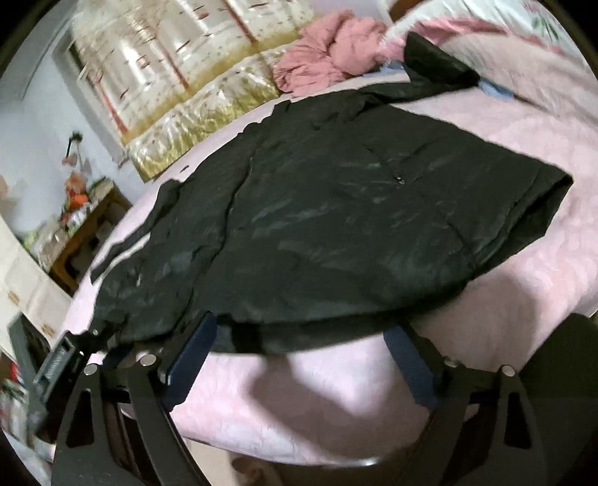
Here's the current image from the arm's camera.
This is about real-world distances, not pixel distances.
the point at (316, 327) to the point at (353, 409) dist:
5.4 cm
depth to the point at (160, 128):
116.6 cm
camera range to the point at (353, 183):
17.9 cm
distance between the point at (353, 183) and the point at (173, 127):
154.2 cm
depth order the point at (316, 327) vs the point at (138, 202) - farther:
the point at (138, 202)
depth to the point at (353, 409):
9.8 cm
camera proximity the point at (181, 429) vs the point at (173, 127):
the point at (181, 429)
